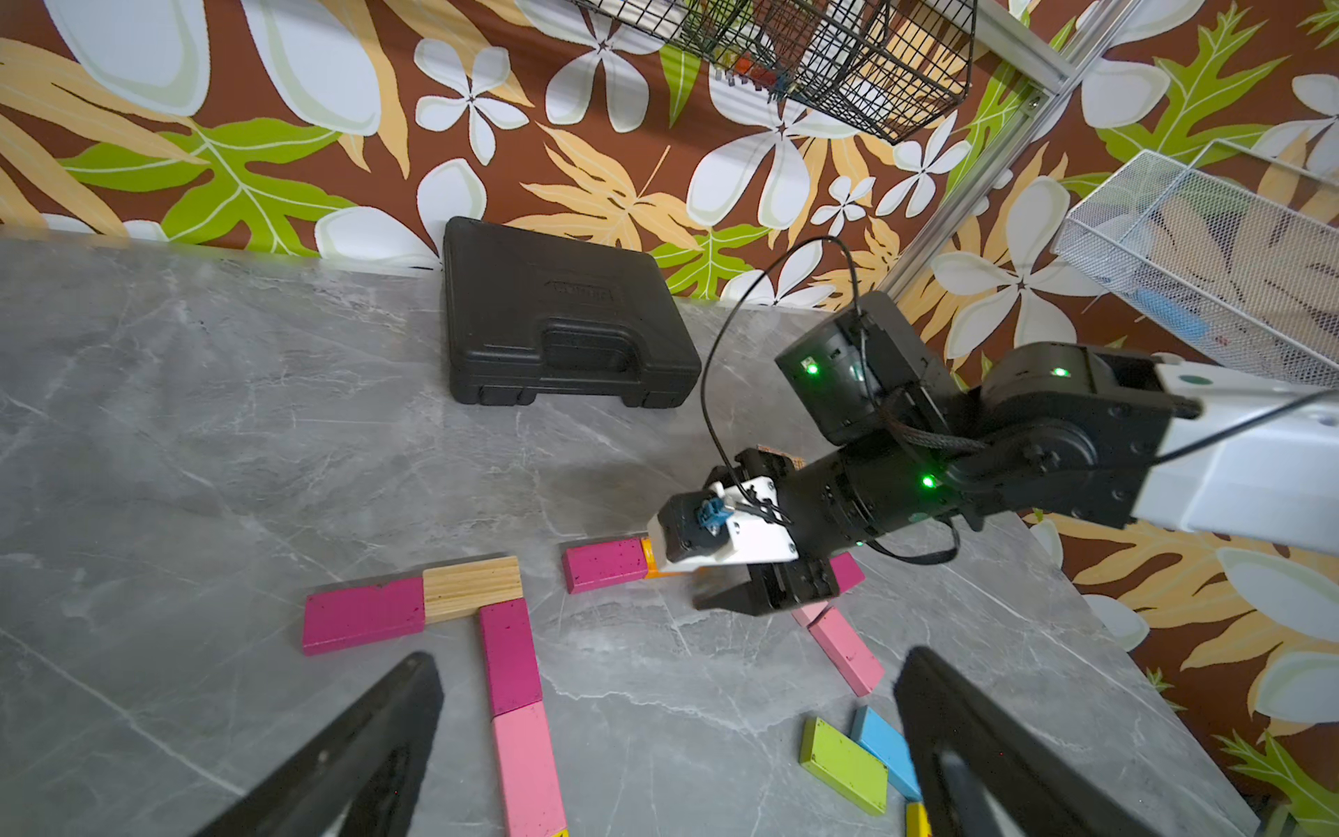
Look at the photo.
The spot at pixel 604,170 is 124 mm above the table.
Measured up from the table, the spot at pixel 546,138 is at 139 mm.
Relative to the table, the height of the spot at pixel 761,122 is 213 mm.
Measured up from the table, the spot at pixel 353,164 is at 77 mm.
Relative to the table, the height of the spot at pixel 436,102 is 145 mm.
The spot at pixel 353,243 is 0 mm above the table.
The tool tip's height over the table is 240 mm.
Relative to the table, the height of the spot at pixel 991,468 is 230 mm.
